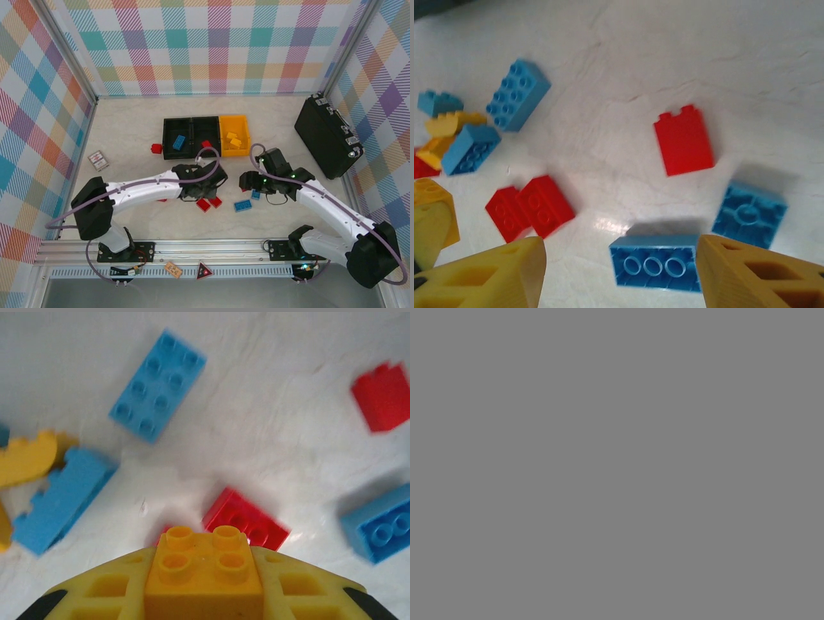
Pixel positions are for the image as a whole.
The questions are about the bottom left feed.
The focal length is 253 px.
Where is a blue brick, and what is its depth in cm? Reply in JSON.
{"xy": [381, 523], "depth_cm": 17.0}
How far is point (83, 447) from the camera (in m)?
0.17
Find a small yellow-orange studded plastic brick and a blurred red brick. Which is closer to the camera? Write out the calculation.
Small yellow-orange studded plastic brick: at (203, 559), depth ≈ 7.5 cm
Blurred red brick: at (383, 397), depth ≈ 17.1 cm
Comparison: 7.5 < 17.1
Closer to the camera: small yellow-orange studded plastic brick
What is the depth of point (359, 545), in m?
0.17
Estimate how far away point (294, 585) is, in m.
0.06
